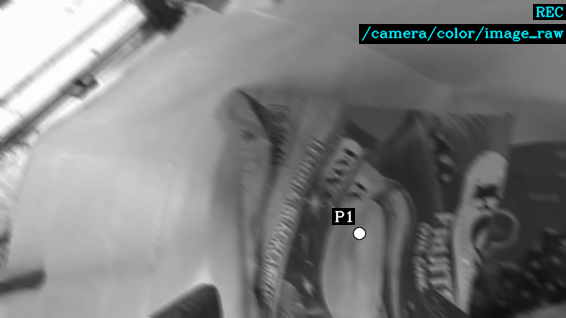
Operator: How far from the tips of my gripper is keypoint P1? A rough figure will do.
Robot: Approximately 70 millimetres.
